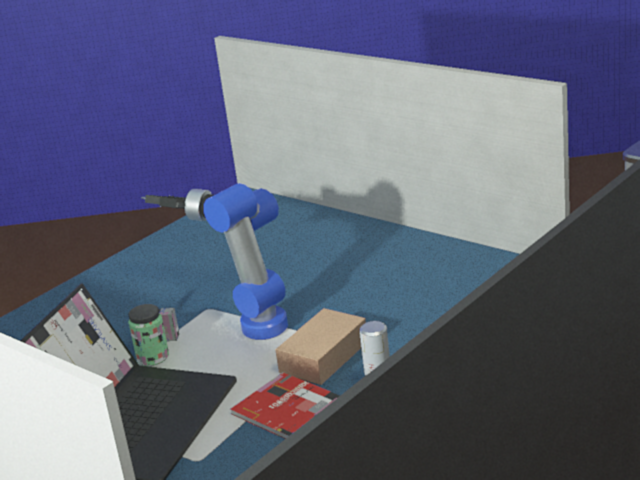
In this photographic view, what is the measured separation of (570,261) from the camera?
2.201m

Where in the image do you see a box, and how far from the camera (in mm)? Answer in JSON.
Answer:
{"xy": [320, 346], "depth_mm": 2367}

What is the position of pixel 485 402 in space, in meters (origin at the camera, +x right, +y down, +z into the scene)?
(0.295, 0.290, 2.057)

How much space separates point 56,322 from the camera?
232.5cm

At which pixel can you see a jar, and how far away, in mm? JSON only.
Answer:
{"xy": [148, 334], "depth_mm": 2449}

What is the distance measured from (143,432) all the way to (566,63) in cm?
304.9

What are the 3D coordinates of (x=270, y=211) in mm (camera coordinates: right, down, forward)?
(-110, -63, 2558)

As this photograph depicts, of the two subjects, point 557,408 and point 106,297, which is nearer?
point 557,408

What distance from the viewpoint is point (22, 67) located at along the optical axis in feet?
15.326

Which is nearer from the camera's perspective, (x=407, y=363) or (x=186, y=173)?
(x=407, y=363)

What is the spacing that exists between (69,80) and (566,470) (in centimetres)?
299.6

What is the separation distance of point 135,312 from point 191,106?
241.7cm

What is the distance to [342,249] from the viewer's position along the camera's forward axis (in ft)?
9.463

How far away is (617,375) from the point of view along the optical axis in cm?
248.8

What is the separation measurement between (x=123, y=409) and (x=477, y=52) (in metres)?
2.827

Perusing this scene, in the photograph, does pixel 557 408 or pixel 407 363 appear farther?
pixel 557 408

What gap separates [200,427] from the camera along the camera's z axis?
2244 millimetres

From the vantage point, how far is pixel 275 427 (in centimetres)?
221.2

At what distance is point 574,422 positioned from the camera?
93.21 inches
